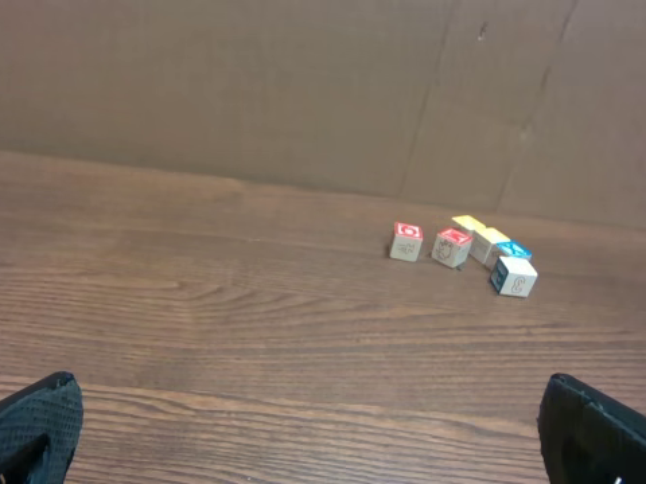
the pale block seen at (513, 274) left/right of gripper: right
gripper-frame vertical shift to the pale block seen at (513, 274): down by 14.8 cm
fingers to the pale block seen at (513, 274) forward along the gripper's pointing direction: 30.7 cm
